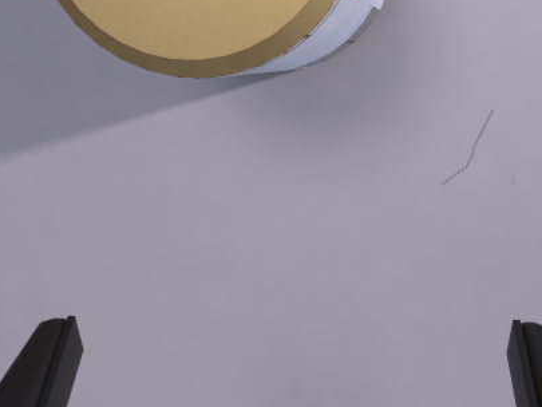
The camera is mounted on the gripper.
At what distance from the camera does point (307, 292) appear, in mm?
Roughly 310 mm from the viewpoint.
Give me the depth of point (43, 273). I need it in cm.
Its depth is about 32.8 cm.
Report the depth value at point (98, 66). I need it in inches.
About 12.3 in from the camera.
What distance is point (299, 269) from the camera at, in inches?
12.2 in from the camera.
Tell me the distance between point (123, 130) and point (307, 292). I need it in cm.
The distance is about 8.5 cm.
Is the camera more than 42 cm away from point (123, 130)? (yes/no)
no
